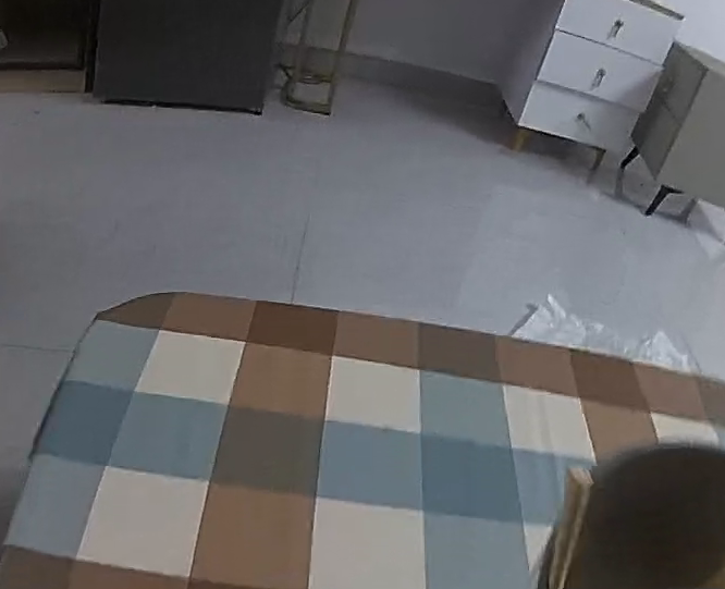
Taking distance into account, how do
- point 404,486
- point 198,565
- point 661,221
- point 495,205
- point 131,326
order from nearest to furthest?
1. point 198,565
2. point 404,486
3. point 131,326
4. point 495,205
5. point 661,221

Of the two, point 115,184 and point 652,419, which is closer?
point 652,419

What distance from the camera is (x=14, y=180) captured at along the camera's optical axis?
132.6 centimetres

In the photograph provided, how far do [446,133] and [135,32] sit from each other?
3.064ft

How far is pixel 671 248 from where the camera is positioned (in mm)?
1668

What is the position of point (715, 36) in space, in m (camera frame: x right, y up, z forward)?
(1.189, 1.007, 2.066)

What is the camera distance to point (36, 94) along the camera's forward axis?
1727 mm

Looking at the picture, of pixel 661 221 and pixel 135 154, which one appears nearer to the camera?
pixel 135 154

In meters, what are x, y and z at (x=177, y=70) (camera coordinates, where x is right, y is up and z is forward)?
(-0.502, 0.618, 1.698)

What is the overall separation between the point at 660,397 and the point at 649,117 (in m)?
1.60

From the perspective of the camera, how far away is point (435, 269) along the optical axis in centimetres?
130.2

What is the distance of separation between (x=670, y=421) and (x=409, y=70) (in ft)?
6.41

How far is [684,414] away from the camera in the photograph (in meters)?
0.50

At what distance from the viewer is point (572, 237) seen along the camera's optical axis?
1564 mm

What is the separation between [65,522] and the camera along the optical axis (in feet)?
1.07

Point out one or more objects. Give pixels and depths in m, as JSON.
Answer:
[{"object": "desk", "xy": [282, 502], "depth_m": 0.364}]

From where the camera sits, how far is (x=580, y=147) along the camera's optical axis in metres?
2.06

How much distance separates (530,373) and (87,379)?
32.3 cm
